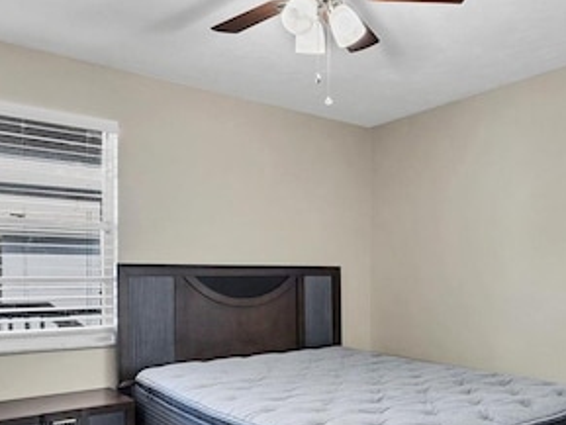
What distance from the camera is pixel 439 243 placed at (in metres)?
4.00

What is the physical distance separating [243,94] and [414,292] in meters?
1.88

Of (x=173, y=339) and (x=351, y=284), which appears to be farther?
(x=351, y=284)

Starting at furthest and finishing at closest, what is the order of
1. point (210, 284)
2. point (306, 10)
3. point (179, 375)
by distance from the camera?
1. point (210, 284)
2. point (179, 375)
3. point (306, 10)

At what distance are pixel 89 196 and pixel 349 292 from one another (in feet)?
6.80

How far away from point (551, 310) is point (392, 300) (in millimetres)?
1420

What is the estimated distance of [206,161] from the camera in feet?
12.8

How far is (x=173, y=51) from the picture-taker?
10.9 ft

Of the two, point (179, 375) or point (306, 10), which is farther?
point (179, 375)

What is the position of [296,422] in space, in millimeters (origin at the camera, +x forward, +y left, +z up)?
(2075, -56, -794)

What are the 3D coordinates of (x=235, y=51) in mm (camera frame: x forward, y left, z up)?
(3272, 234, 863)

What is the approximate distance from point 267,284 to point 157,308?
0.80 meters

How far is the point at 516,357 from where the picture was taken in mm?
3376

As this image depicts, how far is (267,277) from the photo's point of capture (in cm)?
400

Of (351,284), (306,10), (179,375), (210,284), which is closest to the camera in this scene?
(306,10)

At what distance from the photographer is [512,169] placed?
3507 millimetres

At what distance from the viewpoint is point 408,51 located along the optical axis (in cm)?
312

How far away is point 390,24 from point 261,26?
0.64 metres

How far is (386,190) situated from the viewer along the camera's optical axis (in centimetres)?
454

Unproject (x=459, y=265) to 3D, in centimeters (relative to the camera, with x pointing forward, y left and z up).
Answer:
(383, -125, -37)

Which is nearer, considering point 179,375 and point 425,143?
point 179,375

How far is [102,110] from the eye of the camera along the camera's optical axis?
3555mm

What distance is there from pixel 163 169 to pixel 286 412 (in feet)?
6.50
